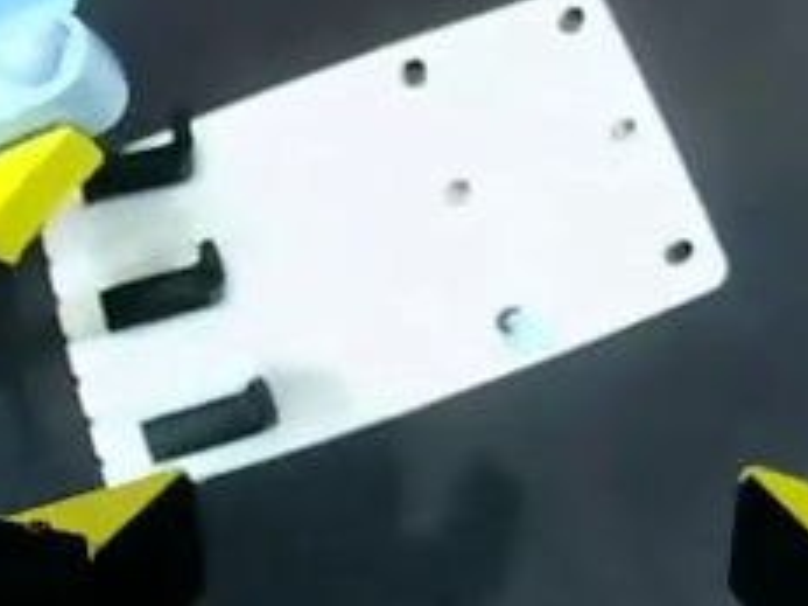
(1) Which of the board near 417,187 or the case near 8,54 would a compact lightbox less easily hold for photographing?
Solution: The board
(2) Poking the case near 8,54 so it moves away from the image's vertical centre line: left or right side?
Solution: Right
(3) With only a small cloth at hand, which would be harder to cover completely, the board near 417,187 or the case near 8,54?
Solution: The board
